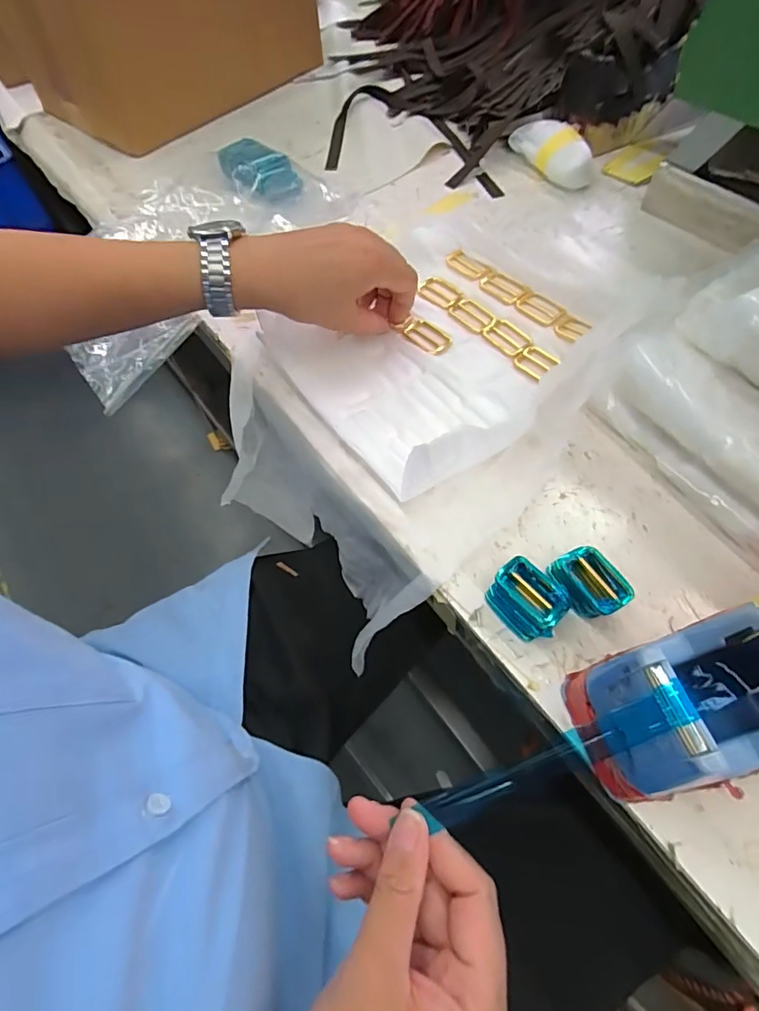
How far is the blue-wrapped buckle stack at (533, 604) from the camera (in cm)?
33.4
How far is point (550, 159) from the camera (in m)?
0.578
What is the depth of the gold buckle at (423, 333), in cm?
47.6
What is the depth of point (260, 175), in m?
0.598
